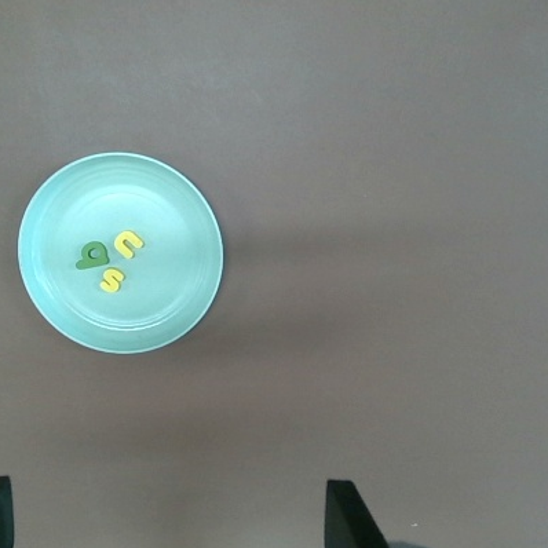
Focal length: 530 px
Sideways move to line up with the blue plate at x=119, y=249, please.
left 7.6 centimetres
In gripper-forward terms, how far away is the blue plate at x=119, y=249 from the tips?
37.5 centimetres
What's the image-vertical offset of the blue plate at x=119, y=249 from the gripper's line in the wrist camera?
up 6.6 centimetres
